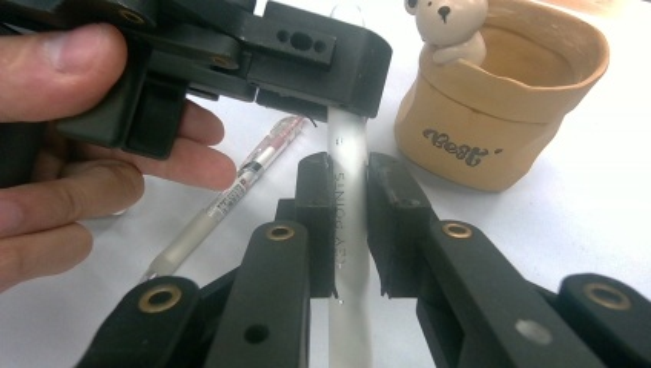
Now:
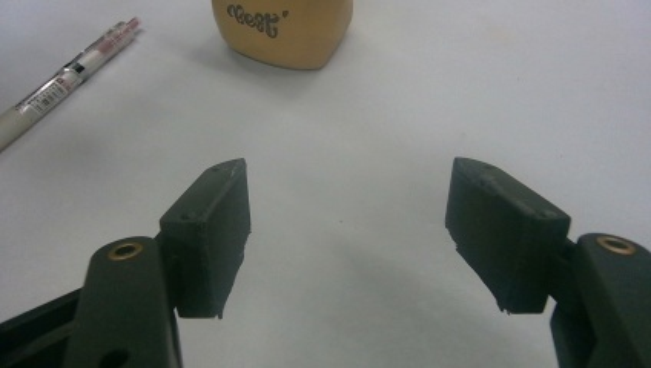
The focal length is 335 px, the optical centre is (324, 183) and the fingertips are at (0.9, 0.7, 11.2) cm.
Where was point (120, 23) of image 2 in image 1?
[290, 117]
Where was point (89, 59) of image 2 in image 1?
[265, 156]
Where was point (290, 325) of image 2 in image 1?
out of view
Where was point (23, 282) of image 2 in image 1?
out of view
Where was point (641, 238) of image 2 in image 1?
out of view
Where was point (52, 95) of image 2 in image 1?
[236, 197]
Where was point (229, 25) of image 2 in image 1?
[418, 143]
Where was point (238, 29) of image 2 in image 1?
[429, 150]
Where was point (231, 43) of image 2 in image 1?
[408, 154]
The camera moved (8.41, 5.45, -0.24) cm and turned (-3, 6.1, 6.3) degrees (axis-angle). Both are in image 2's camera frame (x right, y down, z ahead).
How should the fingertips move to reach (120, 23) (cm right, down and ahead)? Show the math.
In image 1: (290, 117)
Lens distortion: small
Corrected for the turn = (290, 117) rotated by (3, -6.1, -6.3) degrees = (245, 103)
Disparity in x = 245 - 120 = 125 px
Pixels from centre = 245 - 324 = -79 px
Depth = (focal length × move right - pixels from centre × move ahead) / disparity = (335 × 8.41 - (-79) × (-0.24)) / 125 = (2817.35 - 18.96) / 125 = 2798.39 / 125 = 22.4 cm
Right of the camera ≈ -13.8 cm
Down from the camera ≈ -10.8 cm
Offset = (right, down, depth) - fingertips = (-13.8, -10.8, 22.4) - (0.9, 0.7, 11.2) = (-14.7, -11.5, 11.2) cm
Is that point where the fingertips would close? no
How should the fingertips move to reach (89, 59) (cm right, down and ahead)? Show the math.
In image 1: (265, 156)
Lens distortion: small
Corrected for the turn = (265, 156) rotated by (3, -6.1, -6.3) degrees = (223, 146)
Disparity in x = 223 - 89 = 134 px
Pixels from centre = 223 - 324 = -101 px
Depth = (focal length × move right - pixels from centre × move ahead) / disparity = (335 × 8.41 - (-101) × (-0.24)) / 134 = (2817.35 - 24.24) / 134 = 2793.11 / 134 = 20.8 cm
Right of the camera ≈ -14.7 cm
Down from the camera ≈ -7.9 cm
Offset = (right, down, depth) - fingertips = (-14.7, -7.9, 20.8) - (0.9, 0.7, 11.2) = (-15.6, -8.6, 9.6) cm
Is that point where the fingertips would close? no
